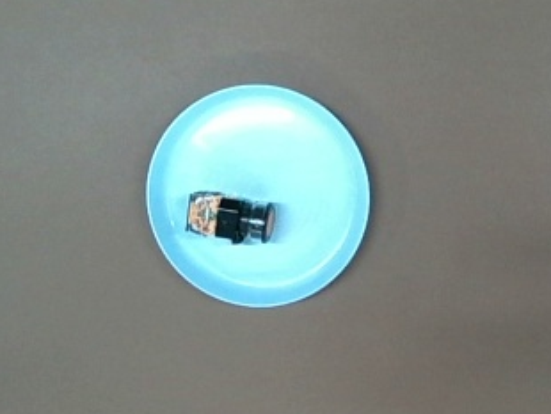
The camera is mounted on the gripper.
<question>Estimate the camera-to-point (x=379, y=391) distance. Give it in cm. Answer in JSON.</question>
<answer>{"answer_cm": 60.6}</answer>
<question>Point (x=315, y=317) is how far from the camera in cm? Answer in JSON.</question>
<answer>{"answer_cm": 60.9}</answer>
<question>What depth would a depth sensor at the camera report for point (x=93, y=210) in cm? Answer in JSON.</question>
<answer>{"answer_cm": 63.2}</answer>
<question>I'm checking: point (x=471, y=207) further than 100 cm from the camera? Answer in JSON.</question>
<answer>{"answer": false}</answer>
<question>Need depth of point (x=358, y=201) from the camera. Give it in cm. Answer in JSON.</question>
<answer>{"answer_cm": 58.1}</answer>
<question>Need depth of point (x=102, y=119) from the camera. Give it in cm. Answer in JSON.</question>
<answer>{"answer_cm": 62.3}</answer>
